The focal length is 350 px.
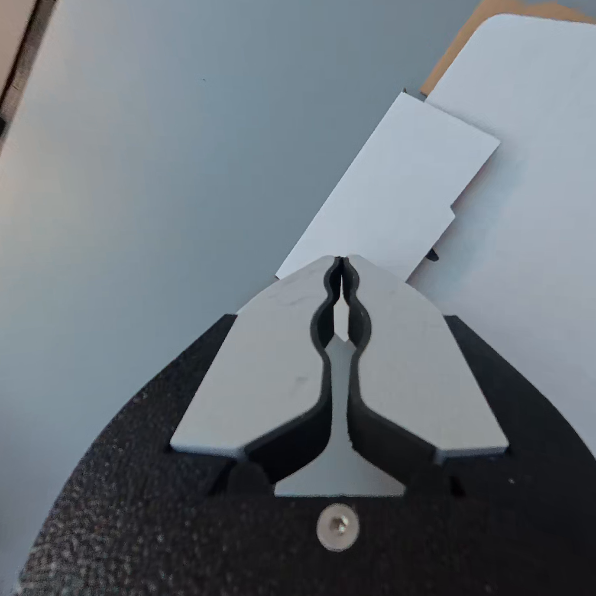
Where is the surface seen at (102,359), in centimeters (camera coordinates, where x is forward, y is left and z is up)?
(22.7, 11.5, -3.7)

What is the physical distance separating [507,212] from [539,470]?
11.0 cm

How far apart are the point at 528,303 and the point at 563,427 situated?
0.084 metres

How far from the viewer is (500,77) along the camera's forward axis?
0.131 m

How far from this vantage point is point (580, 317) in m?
0.122

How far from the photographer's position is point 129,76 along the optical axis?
214 mm

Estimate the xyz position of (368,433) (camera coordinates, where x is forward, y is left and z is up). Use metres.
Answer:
(0.070, -0.015, -0.027)

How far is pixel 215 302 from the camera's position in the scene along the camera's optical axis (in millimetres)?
193

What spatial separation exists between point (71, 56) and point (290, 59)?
153mm

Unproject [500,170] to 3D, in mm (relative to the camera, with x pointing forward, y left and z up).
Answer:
(133, -84, 52)

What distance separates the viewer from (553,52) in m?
0.123

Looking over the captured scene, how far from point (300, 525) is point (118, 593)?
2.3cm

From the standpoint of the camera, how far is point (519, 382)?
70mm

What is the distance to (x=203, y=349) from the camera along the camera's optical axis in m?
0.088

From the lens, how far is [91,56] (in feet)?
0.739

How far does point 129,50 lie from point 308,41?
0.114 m

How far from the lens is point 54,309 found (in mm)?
243
